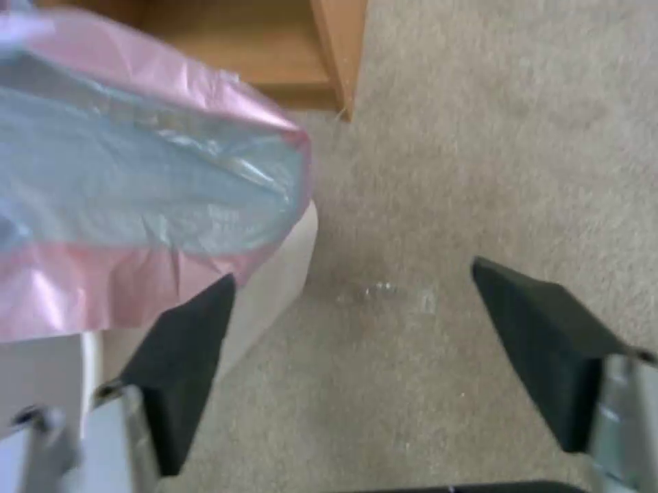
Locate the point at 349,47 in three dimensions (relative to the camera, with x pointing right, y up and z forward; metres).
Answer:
(0.031, 0.227, 0.498)

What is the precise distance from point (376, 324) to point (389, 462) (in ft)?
0.415

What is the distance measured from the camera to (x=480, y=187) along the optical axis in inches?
18.10

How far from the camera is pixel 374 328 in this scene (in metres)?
0.443

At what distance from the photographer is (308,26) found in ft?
1.689

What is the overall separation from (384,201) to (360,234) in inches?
1.97

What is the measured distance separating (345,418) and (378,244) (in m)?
0.178

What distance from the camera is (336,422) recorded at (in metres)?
0.429

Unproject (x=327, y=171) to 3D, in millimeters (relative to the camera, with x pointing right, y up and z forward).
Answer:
(-1, 89, 508)

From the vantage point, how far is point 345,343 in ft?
1.471

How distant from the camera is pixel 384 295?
448 mm

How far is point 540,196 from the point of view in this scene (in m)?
0.446

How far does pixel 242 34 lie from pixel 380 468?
52.4 cm

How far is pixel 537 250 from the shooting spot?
429 mm

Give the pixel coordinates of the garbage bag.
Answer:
[138,184]

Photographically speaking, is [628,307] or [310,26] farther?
[310,26]
